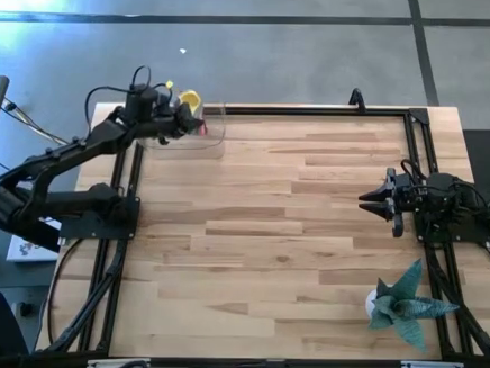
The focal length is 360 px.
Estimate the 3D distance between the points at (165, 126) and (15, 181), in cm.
34.4
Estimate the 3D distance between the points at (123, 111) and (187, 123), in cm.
15.0
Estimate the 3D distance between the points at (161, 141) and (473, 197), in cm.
80.8
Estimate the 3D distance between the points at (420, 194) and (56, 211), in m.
0.832
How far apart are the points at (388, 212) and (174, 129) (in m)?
0.573
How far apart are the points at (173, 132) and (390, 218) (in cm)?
58.9
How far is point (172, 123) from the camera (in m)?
0.927
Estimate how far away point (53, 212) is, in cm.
77.1
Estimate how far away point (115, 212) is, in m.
0.939
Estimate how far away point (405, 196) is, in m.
0.815
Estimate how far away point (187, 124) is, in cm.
88.9
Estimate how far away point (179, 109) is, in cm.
89.4
